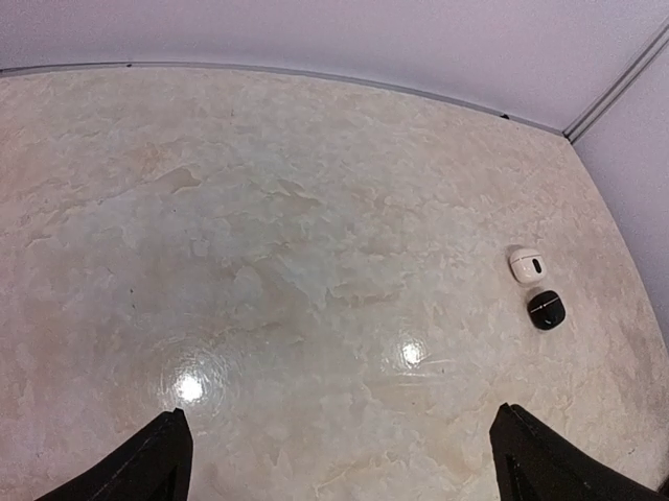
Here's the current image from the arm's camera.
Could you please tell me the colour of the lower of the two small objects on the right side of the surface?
Black

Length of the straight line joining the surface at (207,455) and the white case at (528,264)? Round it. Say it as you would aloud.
thirty-nine centimetres

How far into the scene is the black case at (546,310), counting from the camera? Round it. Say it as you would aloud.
thirty-eight centimetres

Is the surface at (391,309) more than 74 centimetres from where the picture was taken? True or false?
false

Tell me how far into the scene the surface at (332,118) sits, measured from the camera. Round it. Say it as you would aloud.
forty-four centimetres

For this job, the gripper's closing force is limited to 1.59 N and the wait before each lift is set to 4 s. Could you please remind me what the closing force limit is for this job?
The closing force limit is 1.59 N.

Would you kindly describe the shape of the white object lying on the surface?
It is a squarish shape with rounded corners.

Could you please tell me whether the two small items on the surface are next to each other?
Yes, they are.

